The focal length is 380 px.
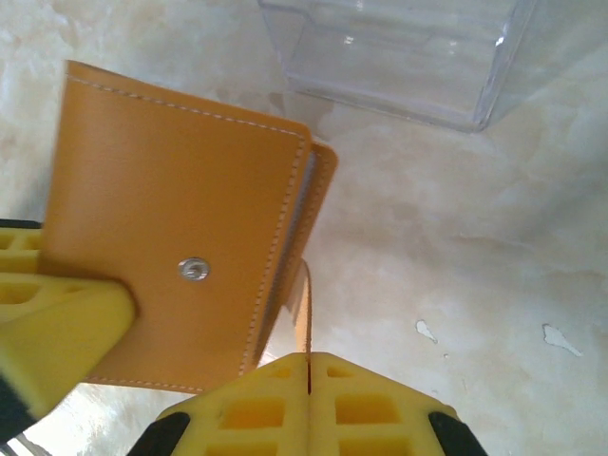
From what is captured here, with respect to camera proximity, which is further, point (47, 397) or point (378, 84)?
point (378, 84)

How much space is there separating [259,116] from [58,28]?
0.929 ft

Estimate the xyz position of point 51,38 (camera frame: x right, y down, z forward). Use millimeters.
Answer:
(-196, -150, 287)

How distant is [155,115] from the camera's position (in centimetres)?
9.8

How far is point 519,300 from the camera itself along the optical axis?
0.519ft

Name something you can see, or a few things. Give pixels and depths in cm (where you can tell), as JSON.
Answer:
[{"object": "card holder", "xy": [181, 210], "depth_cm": 10.9}, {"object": "clear plastic stand", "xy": [399, 57]}]

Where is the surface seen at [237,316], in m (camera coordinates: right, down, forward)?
(-0.023, 0.029, 0.127)

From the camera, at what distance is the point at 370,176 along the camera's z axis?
7.31 inches

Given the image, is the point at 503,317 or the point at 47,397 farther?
the point at 503,317

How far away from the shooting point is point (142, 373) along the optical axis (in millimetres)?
130

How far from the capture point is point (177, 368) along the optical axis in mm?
131

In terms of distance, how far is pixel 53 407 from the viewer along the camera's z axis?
10.4cm

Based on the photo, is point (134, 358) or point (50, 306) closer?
point (50, 306)

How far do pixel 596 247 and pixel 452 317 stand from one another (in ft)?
0.207

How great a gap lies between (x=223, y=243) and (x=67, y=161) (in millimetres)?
48

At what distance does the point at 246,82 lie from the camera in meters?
0.216

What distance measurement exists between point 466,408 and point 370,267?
0.075m

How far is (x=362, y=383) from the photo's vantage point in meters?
0.074
